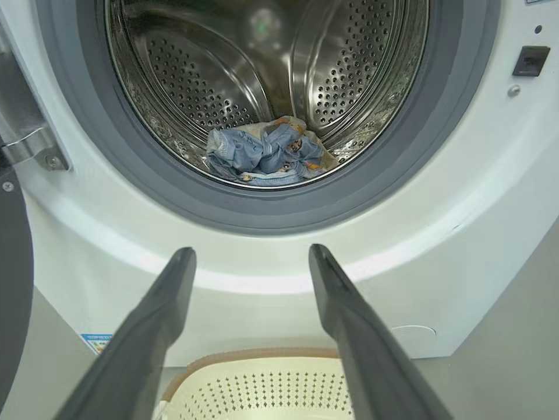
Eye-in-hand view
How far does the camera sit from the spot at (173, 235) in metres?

0.287

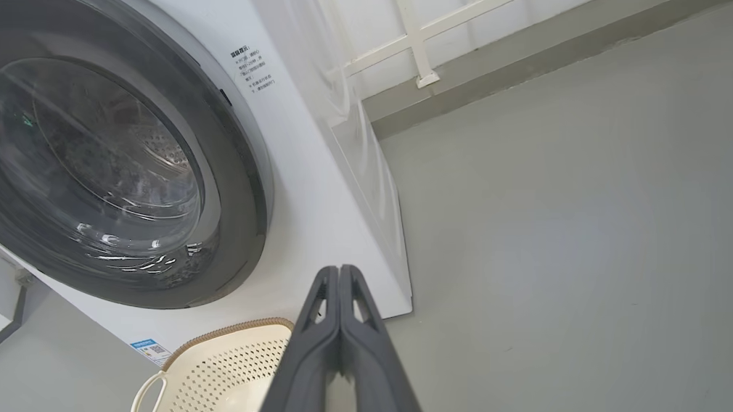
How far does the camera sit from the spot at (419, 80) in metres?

1.130

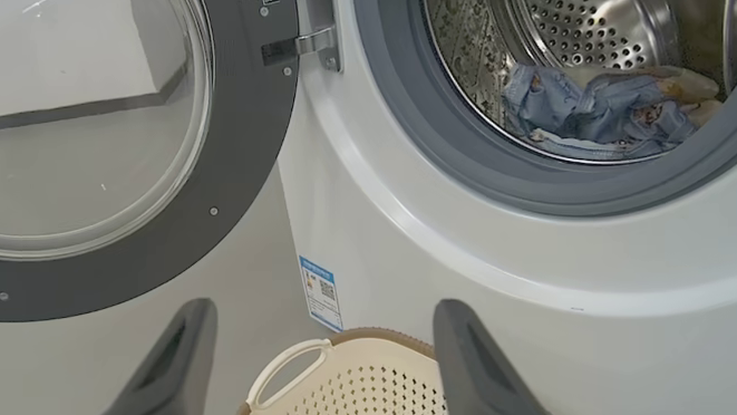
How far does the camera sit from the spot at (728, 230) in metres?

0.350

